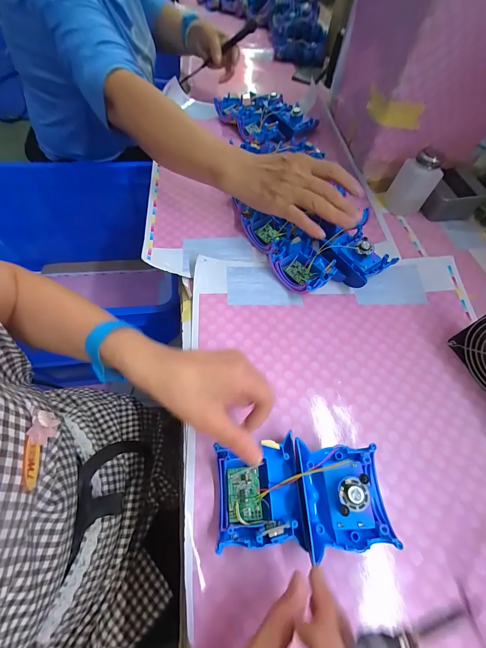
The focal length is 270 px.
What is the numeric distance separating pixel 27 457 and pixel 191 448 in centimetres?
14.1

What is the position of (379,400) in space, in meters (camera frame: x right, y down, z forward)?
(0.165, 0.093, 0.332)

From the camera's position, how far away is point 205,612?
22.1 cm

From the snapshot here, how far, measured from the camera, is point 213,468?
0.916 ft

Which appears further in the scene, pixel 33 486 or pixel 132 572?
pixel 132 572

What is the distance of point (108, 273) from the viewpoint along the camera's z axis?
37.42 inches

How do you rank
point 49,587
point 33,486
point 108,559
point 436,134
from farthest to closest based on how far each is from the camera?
point 436,134 → point 108,559 → point 49,587 → point 33,486

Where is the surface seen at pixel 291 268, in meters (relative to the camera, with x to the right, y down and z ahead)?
(0.072, -0.082, 0.406)

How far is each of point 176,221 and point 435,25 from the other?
1.413ft

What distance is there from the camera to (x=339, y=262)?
1.326ft

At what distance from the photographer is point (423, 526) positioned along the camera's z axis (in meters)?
0.269

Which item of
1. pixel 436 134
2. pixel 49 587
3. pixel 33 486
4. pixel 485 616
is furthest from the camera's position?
pixel 436 134

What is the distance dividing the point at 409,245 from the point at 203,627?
0.562 metres

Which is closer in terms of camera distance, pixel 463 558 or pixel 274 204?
pixel 463 558

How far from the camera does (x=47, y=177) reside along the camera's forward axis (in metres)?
0.704

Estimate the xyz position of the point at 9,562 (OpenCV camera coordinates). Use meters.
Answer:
(-0.152, 0.155, 0.179)

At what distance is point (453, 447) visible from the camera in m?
0.308

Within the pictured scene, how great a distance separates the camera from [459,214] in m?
0.509

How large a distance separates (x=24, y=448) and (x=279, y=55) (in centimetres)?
131.4

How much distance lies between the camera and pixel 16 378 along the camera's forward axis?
0.264m

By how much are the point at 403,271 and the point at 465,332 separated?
0.127 m

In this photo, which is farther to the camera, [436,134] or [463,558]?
[436,134]

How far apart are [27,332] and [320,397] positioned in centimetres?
31.8
